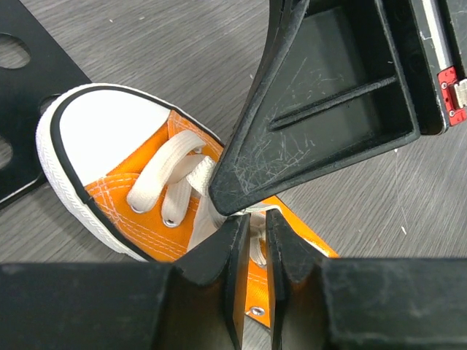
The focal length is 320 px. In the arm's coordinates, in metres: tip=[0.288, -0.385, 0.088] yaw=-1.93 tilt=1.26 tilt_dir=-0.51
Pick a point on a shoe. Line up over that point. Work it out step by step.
Shoe: at (129, 153)
Where the gripper would land: (255, 214)
Gap right in the image ≈ -0.058 m
Gap up in the image ≈ 0.030 m
Image right, in the arm's axes = (cos(yaw), sin(yaw)) = (cos(-1.93), sin(-1.93)) = (-0.352, -0.936)
Image up, in the arm's axes = (-sin(yaw), cos(yaw)) = (0.936, -0.352)
Move = gap right * image right + gap up * image up = -0.058 * (-0.352, -0.936) + 0.030 * (0.936, -0.352) = (0.048, 0.044) m
Goal = tip + move = (0.288, -0.385) + (0.048, 0.044) = (0.336, -0.341) m
Distance to move = sqrt(0.048^2 + 0.044^2) = 0.065 m
Already lined up (within 0.02 m)? 0.065 >= 0.02, so no
